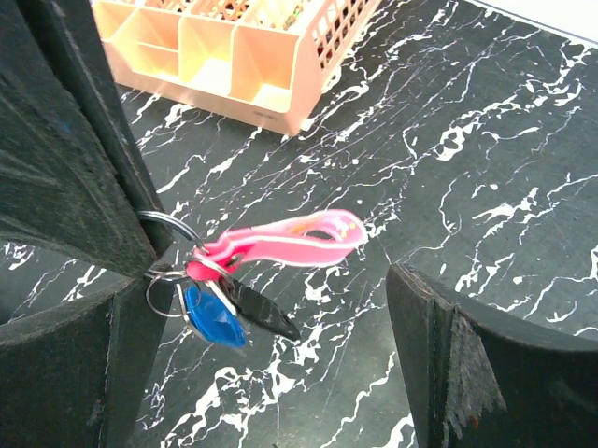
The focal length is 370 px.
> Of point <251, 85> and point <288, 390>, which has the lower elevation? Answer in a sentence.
Point <288, 390> is lower.
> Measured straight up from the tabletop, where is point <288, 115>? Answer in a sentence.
It's 3.4 cm up.
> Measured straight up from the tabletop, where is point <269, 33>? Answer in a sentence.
Its height is 8.6 cm.
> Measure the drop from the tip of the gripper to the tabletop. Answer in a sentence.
I'd estimate 19.5 cm.
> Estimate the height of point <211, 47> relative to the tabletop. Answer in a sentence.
Its height is 4.7 cm.
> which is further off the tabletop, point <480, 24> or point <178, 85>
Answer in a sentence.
It's point <178, 85>.
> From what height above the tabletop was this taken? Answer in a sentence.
It's 33.1 cm up.
